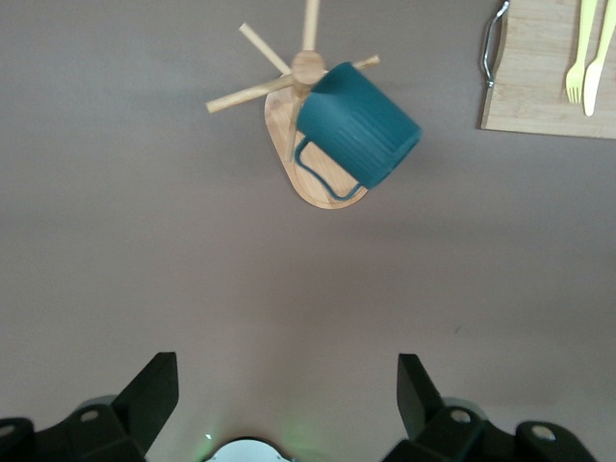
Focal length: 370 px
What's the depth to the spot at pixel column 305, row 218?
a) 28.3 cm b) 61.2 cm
b)
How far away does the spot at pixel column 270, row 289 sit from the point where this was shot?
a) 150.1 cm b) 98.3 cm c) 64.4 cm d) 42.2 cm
c)
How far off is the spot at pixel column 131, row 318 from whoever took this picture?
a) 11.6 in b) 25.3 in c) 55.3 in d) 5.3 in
b)
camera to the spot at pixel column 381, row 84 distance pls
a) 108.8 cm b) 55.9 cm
b)
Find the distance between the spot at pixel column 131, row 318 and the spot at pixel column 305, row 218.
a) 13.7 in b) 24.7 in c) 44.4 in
a)
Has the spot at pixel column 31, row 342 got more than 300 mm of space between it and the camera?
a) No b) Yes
b)
